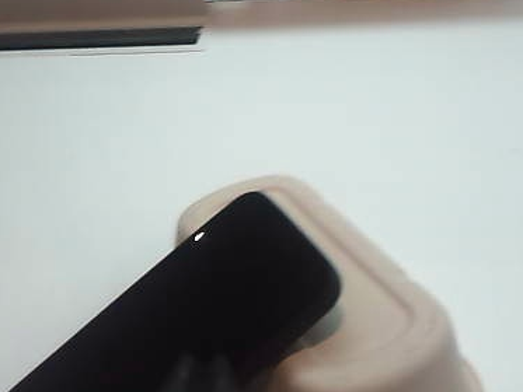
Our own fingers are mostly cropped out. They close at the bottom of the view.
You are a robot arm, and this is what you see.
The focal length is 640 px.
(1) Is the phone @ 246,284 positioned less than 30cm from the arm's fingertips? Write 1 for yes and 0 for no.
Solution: 1
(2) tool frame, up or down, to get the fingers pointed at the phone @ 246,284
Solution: down
